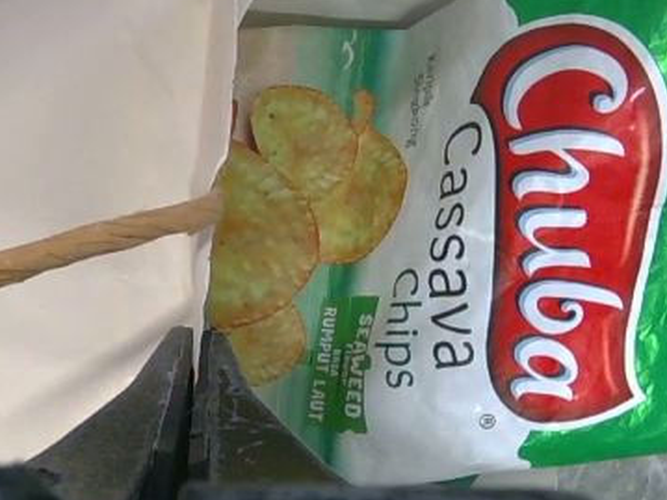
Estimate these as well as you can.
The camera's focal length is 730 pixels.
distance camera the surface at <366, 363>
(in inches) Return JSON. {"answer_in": 10.7}
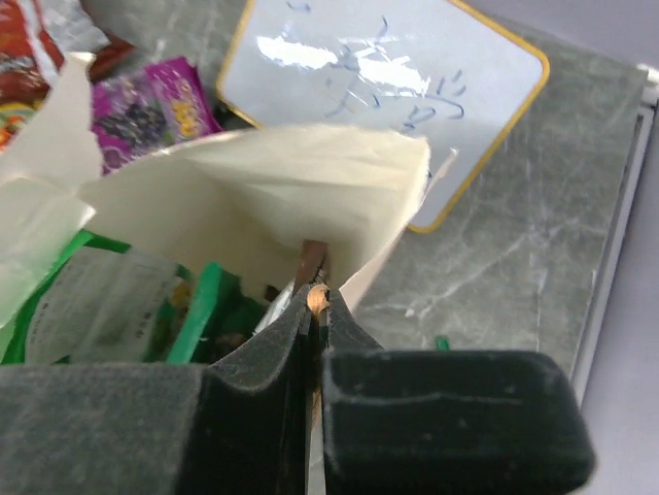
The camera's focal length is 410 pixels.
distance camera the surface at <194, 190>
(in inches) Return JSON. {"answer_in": 9.2}
